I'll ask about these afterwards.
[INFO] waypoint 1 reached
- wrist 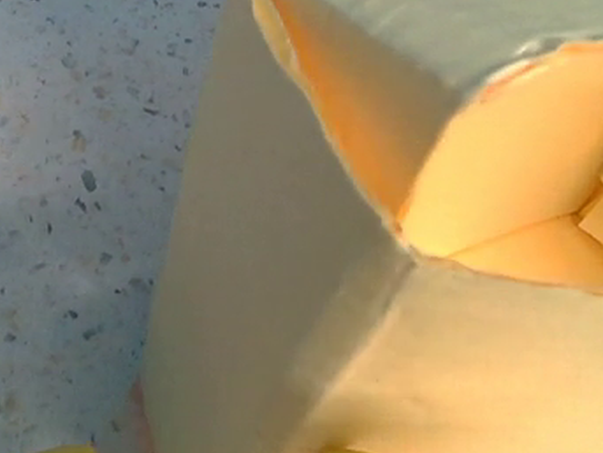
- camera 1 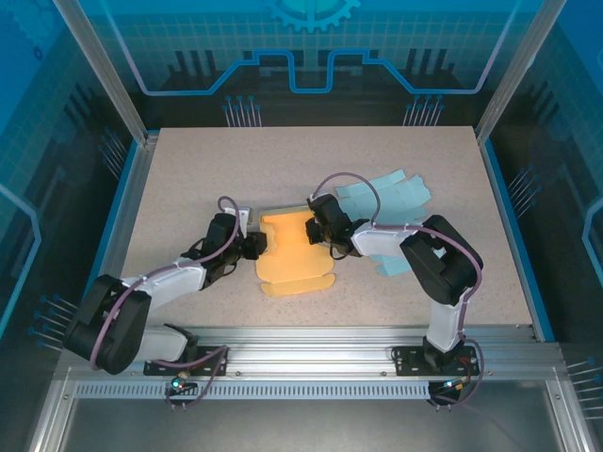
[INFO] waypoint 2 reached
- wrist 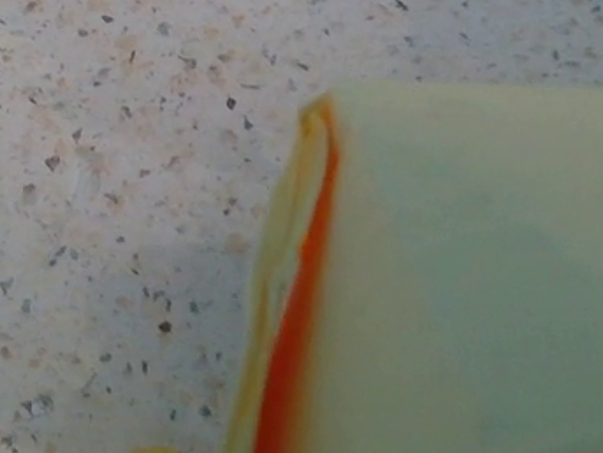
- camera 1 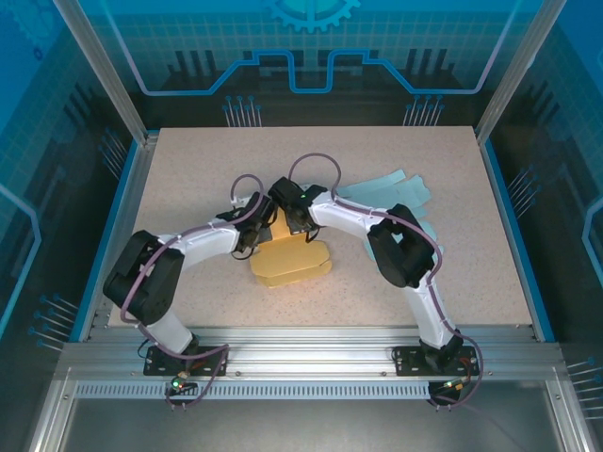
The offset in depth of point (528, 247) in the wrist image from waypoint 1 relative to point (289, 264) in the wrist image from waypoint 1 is 99 millimeters.
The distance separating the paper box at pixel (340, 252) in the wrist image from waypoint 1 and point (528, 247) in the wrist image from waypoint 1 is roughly 120 millimeters.
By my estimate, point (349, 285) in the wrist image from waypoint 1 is 72 millimeters from the camera.
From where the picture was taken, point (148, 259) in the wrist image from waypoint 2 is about 129 millimeters away.
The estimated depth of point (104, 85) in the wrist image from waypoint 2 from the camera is 131 millimeters.
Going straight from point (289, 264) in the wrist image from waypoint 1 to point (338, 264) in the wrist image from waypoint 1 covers 10 millimeters.
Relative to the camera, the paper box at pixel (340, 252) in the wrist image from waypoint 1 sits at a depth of 73 millimeters.
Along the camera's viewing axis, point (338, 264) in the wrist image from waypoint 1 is 73 millimeters out.
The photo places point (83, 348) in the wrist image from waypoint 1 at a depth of 148 millimeters.
